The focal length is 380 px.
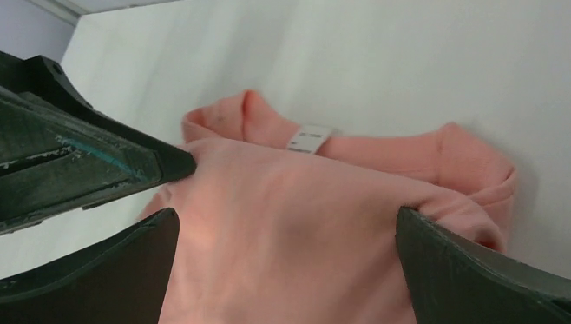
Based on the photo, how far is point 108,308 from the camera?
3.61 inches

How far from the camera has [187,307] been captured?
0.681ft

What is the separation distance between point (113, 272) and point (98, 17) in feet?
1.860

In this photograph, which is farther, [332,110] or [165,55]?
[165,55]

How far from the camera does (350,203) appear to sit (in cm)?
15.7

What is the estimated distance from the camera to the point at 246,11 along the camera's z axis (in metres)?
0.315

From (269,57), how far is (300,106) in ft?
0.192

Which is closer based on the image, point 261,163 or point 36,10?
point 261,163

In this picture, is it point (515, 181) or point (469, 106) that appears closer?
point (515, 181)

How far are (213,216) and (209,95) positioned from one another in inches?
5.21

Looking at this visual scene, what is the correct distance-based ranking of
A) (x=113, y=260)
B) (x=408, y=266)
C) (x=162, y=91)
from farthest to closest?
(x=162, y=91) > (x=408, y=266) > (x=113, y=260)

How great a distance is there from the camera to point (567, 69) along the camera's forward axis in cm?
15.3

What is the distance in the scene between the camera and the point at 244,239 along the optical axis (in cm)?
18.9

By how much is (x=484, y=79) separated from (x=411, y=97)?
0.035 meters

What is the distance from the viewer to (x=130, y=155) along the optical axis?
157 millimetres

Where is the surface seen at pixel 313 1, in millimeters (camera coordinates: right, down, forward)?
(20, -113, 266)

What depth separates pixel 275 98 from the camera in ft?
0.851

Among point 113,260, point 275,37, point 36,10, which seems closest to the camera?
point 113,260

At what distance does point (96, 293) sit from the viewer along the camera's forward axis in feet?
0.283

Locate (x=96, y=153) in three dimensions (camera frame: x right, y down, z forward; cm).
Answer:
(-7.8, -0.3, 15.5)

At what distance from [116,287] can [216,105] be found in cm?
19.1

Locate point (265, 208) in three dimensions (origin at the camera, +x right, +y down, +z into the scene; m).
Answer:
(-0.010, 0.023, 0.184)

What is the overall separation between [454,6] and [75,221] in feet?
1.307
